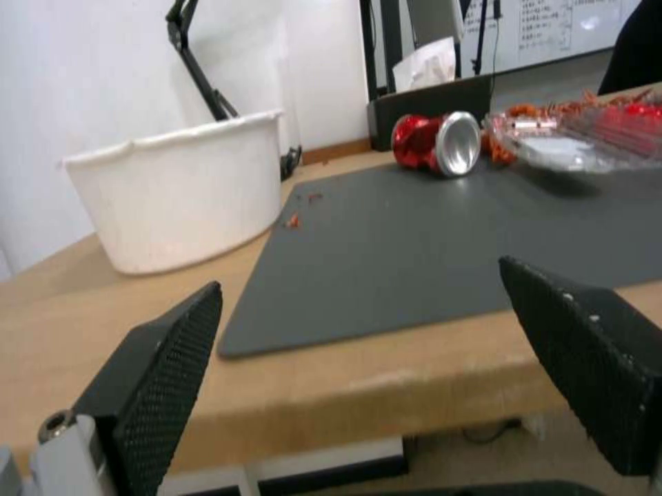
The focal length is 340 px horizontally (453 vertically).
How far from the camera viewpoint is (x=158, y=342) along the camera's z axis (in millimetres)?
87

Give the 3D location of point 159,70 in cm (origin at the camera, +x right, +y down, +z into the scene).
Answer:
(-37.1, -29.5, 72.5)

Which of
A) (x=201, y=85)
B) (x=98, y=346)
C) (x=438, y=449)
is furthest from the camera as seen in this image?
(x=438, y=449)

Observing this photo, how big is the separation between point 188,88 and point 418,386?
29.69 inches

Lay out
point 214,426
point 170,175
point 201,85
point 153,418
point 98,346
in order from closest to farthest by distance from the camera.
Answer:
point 153,418
point 214,426
point 98,346
point 170,175
point 201,85

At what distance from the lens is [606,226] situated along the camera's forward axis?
21.8 cm

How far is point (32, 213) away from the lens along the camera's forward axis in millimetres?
803

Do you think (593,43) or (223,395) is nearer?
(223,395)

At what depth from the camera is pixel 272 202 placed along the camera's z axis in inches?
14.54

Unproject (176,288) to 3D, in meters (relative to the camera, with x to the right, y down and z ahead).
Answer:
(-0.130, 0.023, 0.284)

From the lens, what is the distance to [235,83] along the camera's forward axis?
73.8 cm

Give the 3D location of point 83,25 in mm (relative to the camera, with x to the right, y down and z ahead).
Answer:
(-522, -359, 704)

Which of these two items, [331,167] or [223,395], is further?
[331,167]

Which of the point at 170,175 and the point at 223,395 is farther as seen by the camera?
the point at 170,175

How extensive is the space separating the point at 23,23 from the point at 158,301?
2.537 feet

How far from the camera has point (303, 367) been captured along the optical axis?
164 millimetres

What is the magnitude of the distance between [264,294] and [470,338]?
0.457 feet

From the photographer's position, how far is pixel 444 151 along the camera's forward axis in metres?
0.379

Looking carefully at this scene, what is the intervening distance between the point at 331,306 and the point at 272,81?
24.47 inches

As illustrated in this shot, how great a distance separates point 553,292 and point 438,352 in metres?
0.067

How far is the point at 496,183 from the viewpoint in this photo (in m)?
0.340

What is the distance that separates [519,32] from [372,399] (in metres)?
2.904

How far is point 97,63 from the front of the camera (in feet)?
2.369
